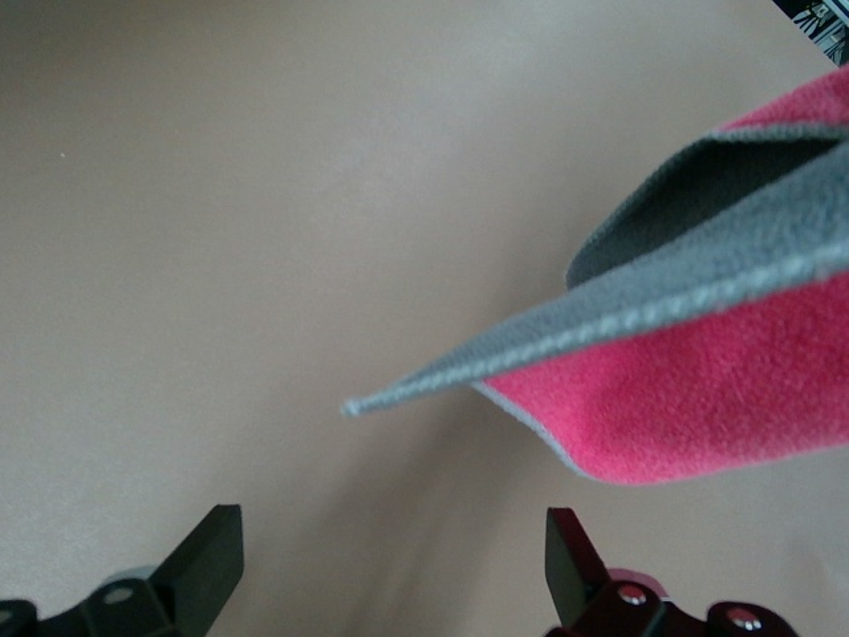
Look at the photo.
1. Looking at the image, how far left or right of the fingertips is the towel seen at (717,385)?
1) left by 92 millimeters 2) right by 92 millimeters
2
